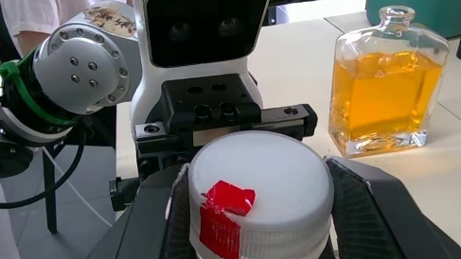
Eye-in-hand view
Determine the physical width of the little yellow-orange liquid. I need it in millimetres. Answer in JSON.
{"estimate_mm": 92}

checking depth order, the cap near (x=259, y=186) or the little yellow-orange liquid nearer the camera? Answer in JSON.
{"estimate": "cap"}

